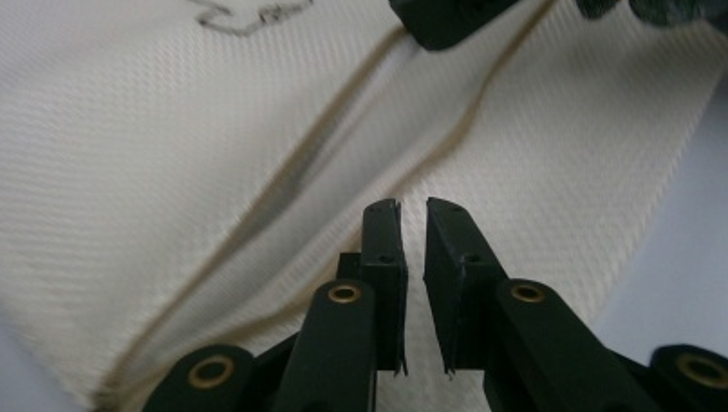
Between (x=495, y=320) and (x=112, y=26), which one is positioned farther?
(x=112, y=26)

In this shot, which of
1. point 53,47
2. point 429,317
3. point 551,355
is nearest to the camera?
point 551,355

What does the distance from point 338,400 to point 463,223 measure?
52mm

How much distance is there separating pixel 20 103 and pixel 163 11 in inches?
2.98

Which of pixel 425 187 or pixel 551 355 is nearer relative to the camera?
pixel 551 355

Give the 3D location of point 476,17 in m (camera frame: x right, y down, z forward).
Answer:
(0.034, -0.057, 0.119)

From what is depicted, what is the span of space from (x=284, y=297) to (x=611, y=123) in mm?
140

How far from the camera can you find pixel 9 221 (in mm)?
135

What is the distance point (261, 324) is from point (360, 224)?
0.127 feet

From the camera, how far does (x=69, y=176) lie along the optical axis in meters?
0.143

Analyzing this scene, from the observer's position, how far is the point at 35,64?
175mm

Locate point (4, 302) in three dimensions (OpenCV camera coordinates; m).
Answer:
(-0.109, 0.029, 0.120)

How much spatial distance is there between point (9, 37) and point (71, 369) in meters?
0.168

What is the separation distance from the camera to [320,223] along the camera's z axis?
0.131 metres

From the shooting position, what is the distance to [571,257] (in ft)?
0.407

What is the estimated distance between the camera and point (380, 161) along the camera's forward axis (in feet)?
0.481

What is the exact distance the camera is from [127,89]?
0.165 meters

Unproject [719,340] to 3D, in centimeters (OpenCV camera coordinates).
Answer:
(10.9, 4.1, 11.7)

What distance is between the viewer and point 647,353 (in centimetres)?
11.6

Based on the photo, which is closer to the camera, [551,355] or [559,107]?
[551,355]

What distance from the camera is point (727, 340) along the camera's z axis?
117 mm

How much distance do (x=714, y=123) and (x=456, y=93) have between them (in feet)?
0.357

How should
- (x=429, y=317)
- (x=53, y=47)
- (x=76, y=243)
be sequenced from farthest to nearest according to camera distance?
(x=53, y=47) → (x=76, y=243) → (x=429, y=317)
